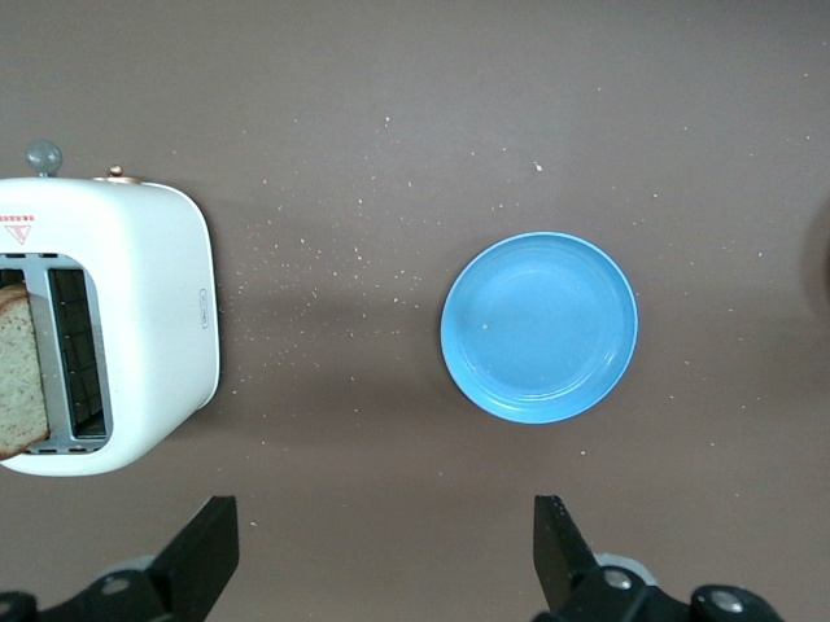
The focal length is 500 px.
**Question:** In a straight line, how far is the bread slice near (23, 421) from the fingertips? Round it.
**Answer:** Approx. 13 in.

**Question:** Forward gap along the gripper's pointing direction between gripper tips and the toaster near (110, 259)? Round it.
**Answer:** Approx. 7 in.

**Question:** how to center the jaws on the toaster? left or right, up or down, how much
Round it.
**Answer:** Left 8 in; up 3 in.

